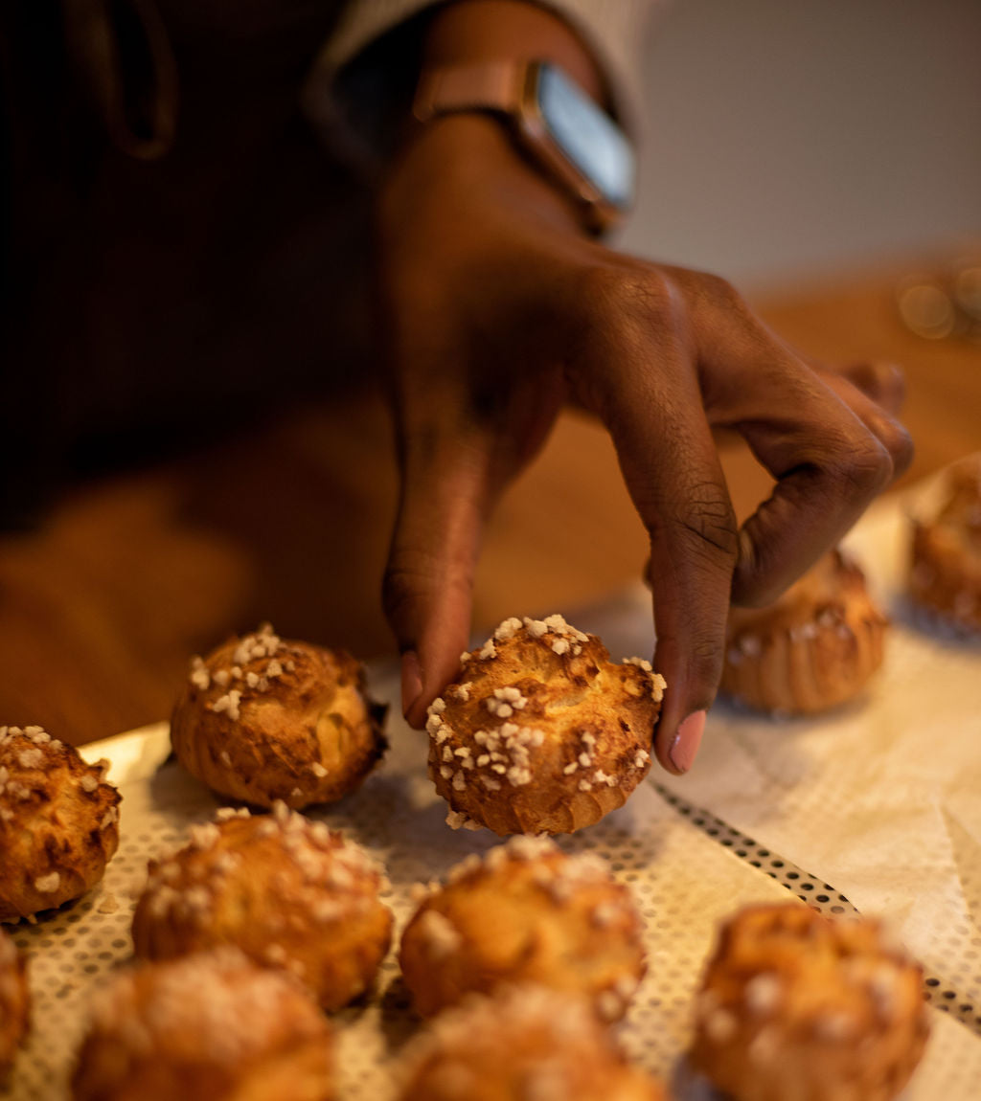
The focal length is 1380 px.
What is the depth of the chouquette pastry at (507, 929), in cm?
22.0
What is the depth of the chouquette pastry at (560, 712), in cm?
25.8
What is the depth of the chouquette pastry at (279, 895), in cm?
22.5
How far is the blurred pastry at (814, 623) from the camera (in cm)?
31.8
